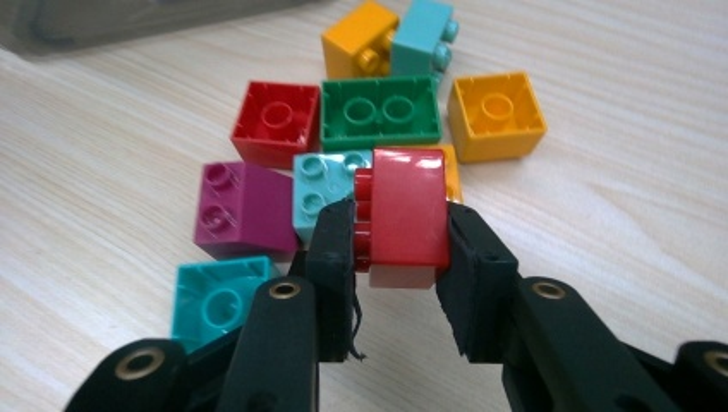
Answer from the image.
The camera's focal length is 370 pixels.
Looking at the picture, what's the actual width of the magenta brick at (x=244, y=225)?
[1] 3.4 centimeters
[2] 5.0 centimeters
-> [1]
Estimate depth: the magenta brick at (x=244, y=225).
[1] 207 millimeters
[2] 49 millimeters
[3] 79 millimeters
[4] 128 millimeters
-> [4]
